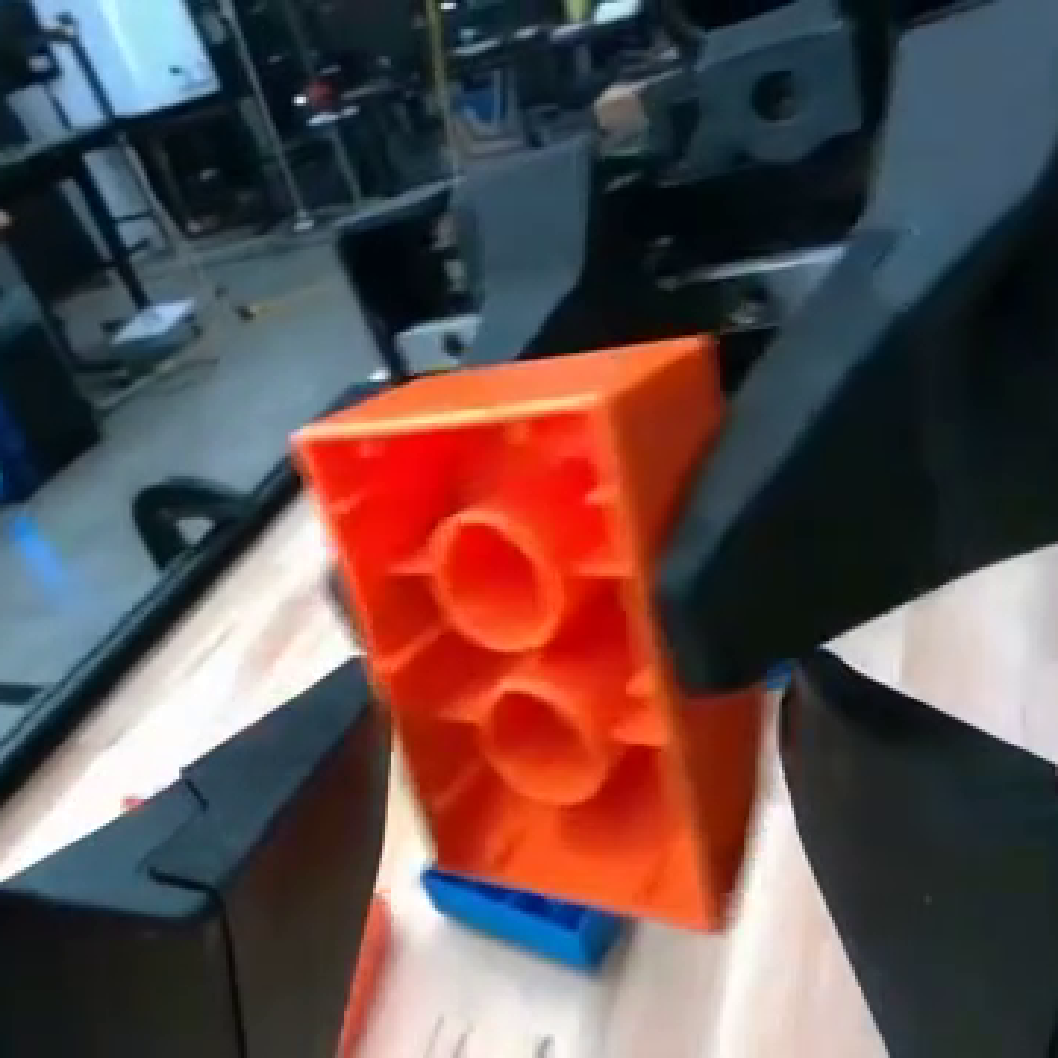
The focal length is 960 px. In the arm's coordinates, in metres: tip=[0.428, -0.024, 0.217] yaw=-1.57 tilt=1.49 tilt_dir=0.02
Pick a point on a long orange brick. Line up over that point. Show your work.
Long orange brick: at (545, 636)
Going straight down, the gripper lands at: (581, 703)
Offset right in the picture ≈ -0.001 m
Offset up in the picture ≈ -0.022 m (measured parallel to the ground, though from here the point appears above the landing spot)
Picture right, in the arm's axes = (cos(yaw), sin(yaw)) = (cos(-1.57), sin(-1.57)) = (0.001, -1.000)
Picture up, in the arm's axes = (-sin(yaw), cos(yaw)) = (1.000, 0.001)
Move = offset right × picture right + offset up × picture up = -0.001 × (0.001, -1.000) + (-0.022) × (1.000, 0.001) = (-0.022, 0.001) m
Goal = tip + move = (0.428, -0.024) + (-0.022, 0.001) = (0.406, -0.023) m
Length of the move = √((-0.022)² + 0.001²) = 0.022 m
Lined up before the move (within 0.02 m)? 0.022 ≥ 0.02, so no
